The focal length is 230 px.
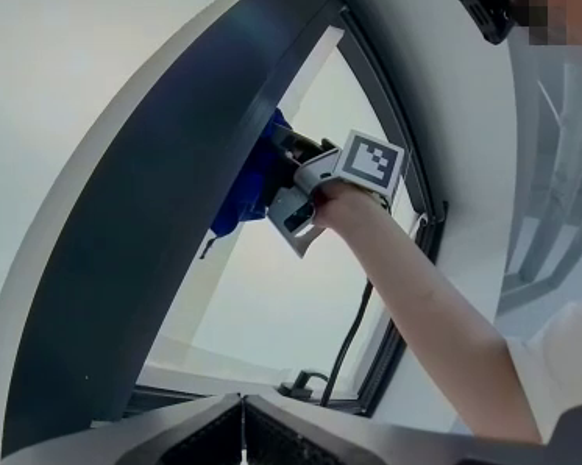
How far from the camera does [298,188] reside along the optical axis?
0.900 feet

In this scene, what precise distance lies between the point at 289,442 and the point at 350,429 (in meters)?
0.021

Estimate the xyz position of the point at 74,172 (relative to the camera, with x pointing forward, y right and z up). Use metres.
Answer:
(0.135, -0.161, 0.055)

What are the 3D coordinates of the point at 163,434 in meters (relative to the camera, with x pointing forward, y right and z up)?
(0.050, -0.038, -0.064)

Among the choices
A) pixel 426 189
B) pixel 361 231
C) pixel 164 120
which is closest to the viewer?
pixel 164 120

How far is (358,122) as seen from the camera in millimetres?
568

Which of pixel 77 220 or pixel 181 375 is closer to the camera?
pixel 77 220

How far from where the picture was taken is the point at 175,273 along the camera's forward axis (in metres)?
0.196

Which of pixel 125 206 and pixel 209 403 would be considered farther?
pixel 125 206

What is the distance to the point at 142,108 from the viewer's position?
14.5 cm

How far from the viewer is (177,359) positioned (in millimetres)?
277

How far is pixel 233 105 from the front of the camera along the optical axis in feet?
0.690

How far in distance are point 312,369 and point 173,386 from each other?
0.392 m

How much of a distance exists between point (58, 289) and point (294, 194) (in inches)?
9.68

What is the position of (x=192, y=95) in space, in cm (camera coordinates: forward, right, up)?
(17.6, -7.5, 11.6)

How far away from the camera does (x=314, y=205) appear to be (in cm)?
28.0

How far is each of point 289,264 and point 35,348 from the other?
1.253 ft

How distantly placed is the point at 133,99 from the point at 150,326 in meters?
0.197

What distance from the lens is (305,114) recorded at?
1.425ft

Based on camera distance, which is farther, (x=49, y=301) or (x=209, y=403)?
(x=49, y=301)

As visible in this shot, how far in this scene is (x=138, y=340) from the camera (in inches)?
6.60

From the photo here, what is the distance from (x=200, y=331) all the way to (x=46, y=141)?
30.3 cm

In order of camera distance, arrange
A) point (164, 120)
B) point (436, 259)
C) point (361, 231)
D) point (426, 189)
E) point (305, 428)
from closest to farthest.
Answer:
point (305, 428) → point (164, 120) → point (361, 231) → point (426, 189) → point (436, 259)
